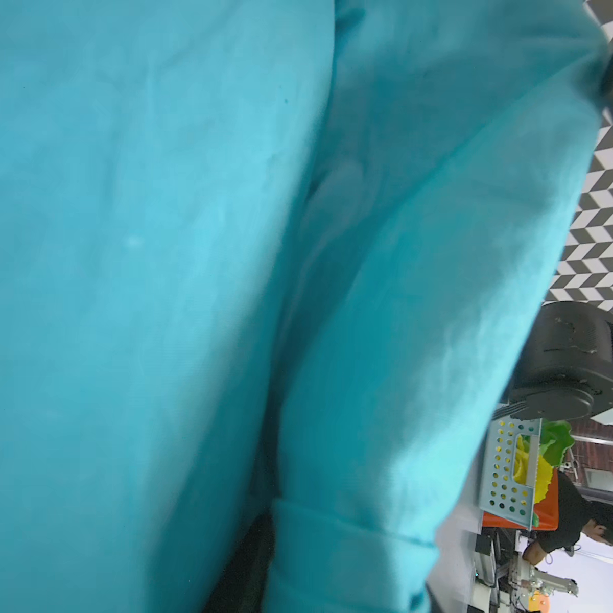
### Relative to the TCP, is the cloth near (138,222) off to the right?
no

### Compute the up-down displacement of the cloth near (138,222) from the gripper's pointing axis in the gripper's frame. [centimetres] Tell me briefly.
Nudge it 7.6 cm up.

